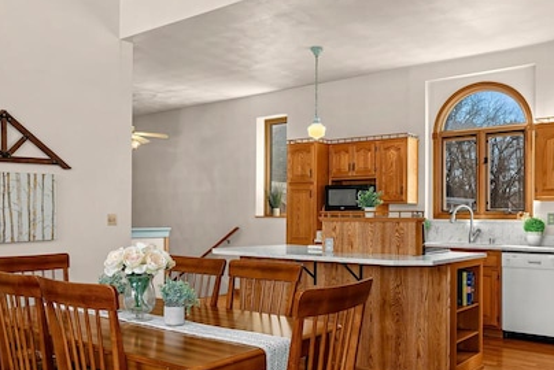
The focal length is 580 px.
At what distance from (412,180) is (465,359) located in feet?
9.21

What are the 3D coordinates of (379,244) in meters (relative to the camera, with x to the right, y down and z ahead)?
(0.78, 0.46, 4.48)

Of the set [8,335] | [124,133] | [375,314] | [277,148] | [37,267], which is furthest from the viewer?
[277,148]

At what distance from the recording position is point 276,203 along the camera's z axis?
831 centimetres

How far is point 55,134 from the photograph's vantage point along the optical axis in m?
4.95

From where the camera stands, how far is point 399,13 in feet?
16.8

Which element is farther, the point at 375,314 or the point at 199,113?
the point at 199,113

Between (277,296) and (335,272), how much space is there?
63.8 inches

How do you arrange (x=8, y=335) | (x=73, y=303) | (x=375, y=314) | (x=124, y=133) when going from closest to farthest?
(x=73, y=303) < (x=8, y=335) < (x=375, y=314) < (x=124, y=133)

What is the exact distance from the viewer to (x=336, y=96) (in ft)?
24.8

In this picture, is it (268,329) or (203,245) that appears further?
(203,245)

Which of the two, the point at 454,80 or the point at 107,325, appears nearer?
the point at 107,325

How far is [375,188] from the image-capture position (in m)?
6.85

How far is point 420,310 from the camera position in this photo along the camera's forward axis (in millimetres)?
3958

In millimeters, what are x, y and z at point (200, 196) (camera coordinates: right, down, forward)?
(-1190, 185, 9028)

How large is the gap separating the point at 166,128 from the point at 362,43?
451cm

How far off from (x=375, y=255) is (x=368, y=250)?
236 millimetres

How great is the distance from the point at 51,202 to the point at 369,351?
2.88 meters

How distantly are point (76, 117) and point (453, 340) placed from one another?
3593 millimetres

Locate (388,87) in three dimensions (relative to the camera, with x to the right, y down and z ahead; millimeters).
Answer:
(1325, -1160, 7092)

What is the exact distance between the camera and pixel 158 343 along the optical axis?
200cm

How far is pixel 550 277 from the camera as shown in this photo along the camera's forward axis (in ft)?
17.3

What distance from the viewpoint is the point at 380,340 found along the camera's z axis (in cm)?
411
